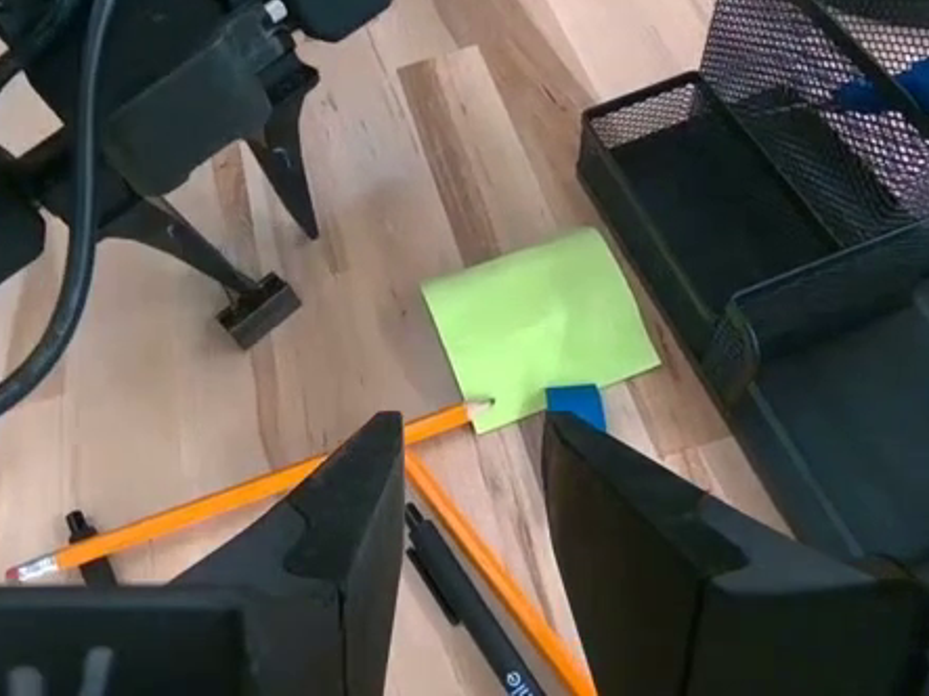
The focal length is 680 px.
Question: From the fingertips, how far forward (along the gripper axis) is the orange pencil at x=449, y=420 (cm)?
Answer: 12.9

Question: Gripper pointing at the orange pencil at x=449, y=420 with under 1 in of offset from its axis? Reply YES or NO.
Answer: NO.

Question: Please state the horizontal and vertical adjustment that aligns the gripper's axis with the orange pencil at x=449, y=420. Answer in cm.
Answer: right 0.1 and down 6.8

